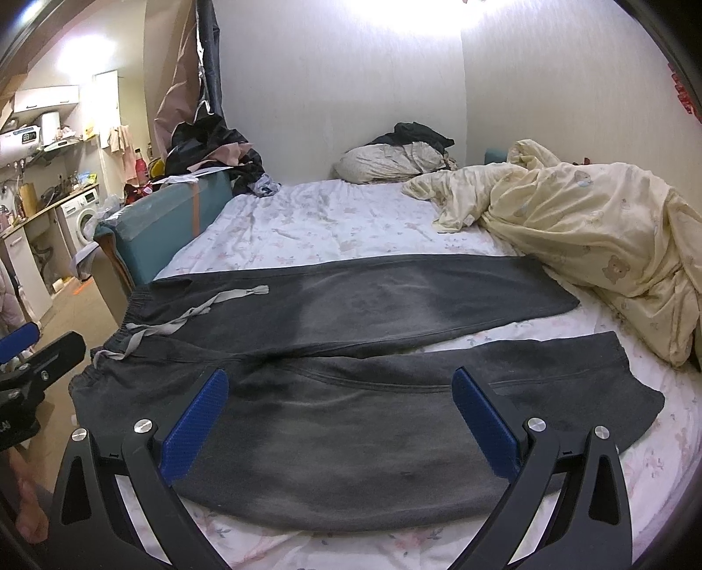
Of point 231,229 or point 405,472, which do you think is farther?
point 231,229

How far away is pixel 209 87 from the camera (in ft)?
2.726

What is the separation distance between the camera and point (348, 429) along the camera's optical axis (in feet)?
0.926

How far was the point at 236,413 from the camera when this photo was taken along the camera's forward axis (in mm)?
301

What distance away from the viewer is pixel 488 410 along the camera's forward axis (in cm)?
7.5

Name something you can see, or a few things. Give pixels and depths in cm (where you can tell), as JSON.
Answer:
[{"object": "pale drawstring", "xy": [196, 312], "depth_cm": 47.0}, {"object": "floral bed sheet", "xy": [334, 226], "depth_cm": 83.4}, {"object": "crumpled yellow duvet", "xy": [592, 226]}]

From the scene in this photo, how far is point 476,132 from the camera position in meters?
1.332

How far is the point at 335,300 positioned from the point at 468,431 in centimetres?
33.3

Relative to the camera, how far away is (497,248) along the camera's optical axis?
63.7 centimetres

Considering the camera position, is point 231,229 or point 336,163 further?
point 336,163

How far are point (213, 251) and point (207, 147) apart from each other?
60.2 cm

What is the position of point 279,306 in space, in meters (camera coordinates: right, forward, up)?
(-0.115, 0.500, -0.028)

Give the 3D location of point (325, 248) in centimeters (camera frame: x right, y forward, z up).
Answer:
(-4.0, 69.8, 11.1)

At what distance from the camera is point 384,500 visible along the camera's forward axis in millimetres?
205

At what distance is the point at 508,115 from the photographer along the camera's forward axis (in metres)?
0.982

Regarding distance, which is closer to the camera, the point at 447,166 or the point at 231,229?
the point at 231,229

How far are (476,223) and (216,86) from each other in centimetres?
120.4

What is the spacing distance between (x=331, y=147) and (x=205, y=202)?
2.948 feet
